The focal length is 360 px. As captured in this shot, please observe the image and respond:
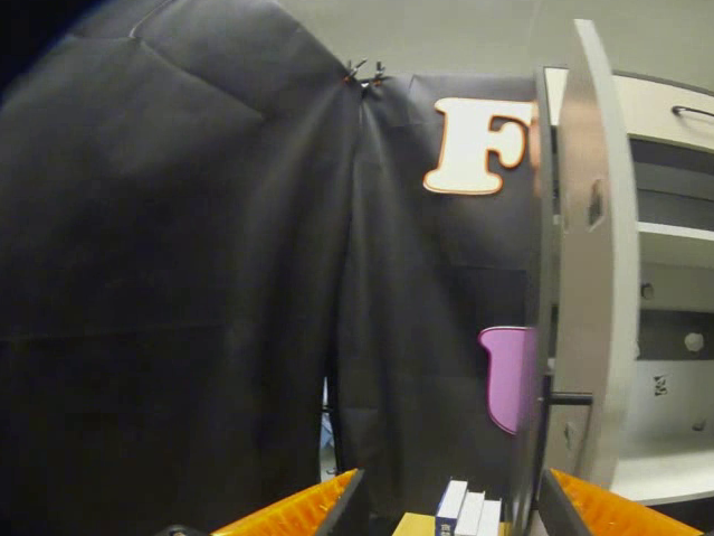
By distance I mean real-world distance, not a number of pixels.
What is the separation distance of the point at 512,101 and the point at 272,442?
99.4 cm

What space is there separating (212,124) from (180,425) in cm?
44.8

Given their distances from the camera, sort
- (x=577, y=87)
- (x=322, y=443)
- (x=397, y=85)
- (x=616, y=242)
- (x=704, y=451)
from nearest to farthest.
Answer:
(x=616, y=242) < (x=577, y=87) < (x=704, y=451) < (x=322, y=443) < (x=397, y=85)

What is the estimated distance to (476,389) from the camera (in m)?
0.699

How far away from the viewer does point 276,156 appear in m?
0.581

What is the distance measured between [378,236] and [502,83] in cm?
57.8

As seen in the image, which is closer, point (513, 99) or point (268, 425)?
point (268, 425)

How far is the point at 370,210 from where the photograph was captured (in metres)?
0.809

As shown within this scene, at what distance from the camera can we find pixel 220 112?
456mm

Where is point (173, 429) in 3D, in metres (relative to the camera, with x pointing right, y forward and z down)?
(-0.252, 0.373, 0.210)

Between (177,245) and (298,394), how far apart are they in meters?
0.368

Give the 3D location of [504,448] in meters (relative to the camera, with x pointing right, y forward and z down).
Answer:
(0.313, 0.653, 0.457)

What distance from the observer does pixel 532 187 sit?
702 mm

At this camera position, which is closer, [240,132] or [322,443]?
[240,132]

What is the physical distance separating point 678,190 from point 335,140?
754mm

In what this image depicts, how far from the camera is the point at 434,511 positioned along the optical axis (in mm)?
681

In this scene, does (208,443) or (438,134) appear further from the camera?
(438,134)

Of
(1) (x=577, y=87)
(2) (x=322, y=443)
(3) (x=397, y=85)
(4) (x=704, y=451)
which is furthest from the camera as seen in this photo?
(3) (x=397, y=85)

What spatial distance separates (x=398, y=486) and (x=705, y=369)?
30.94 inches

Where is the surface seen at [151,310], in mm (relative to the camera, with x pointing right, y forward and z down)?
(-253, 379, 44)

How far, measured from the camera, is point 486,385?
2.272ft

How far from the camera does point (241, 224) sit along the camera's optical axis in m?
0.512

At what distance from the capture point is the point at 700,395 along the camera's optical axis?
42.8 centimetres
